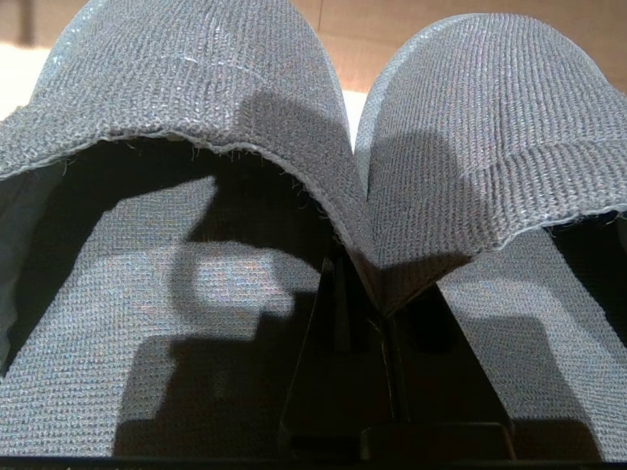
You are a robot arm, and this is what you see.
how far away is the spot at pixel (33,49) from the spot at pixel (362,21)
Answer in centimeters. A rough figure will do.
Just about 41 centimeters.
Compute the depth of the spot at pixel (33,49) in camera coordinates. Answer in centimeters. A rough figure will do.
Roughly 53 centimeters.
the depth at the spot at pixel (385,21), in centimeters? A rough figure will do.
Maybe 52 centimeters.
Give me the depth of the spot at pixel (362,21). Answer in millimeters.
Somewhere near 525 millimeters.
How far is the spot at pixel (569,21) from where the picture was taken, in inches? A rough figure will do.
I'd estimate 20 inches.
